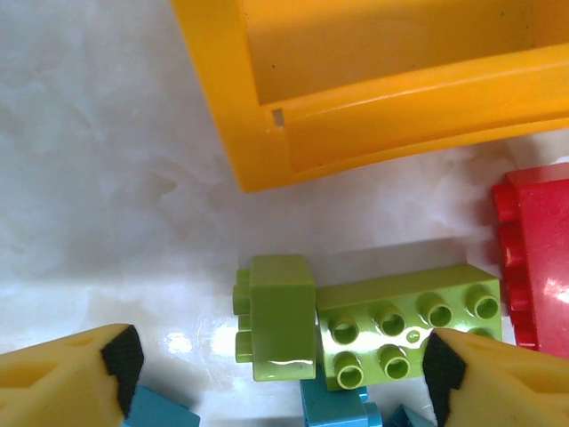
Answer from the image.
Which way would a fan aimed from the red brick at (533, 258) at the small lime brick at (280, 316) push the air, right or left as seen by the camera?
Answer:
left
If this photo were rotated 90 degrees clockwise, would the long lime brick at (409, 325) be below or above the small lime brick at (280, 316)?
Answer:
below
